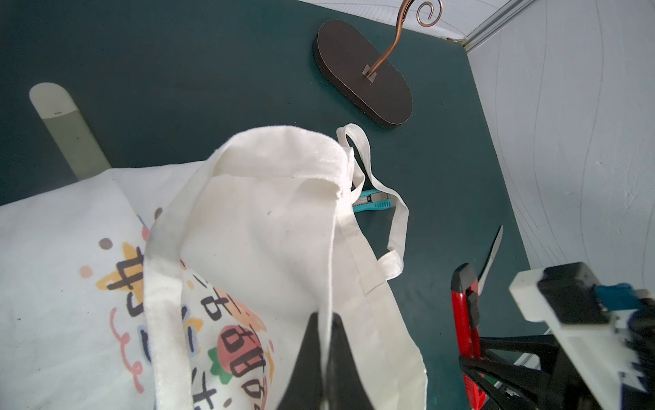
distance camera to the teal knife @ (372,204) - 14.1 inches
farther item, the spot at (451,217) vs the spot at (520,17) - the spot at (520,17)
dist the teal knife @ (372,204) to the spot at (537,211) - 20.4 inches
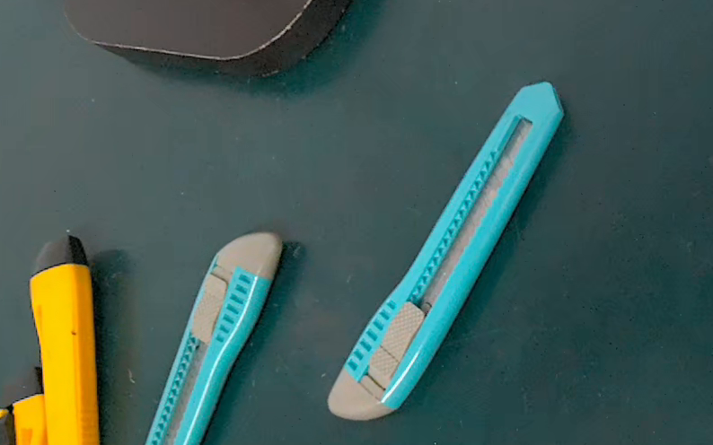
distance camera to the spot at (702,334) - 7.7 inches
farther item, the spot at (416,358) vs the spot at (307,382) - the spot at (307,382)
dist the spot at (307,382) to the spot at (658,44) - 8.4 inches
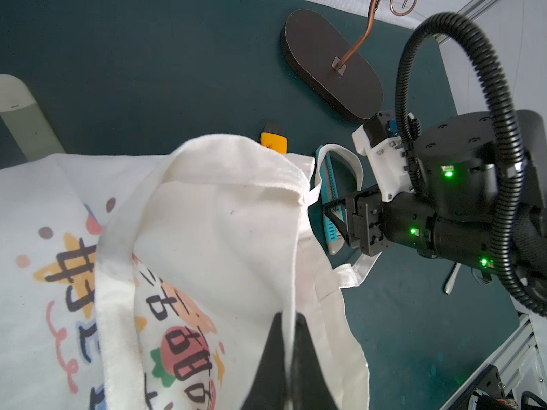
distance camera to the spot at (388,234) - 9.5 inches
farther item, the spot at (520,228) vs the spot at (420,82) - the spot at (420,82)
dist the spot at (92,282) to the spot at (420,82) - 26.5 inches
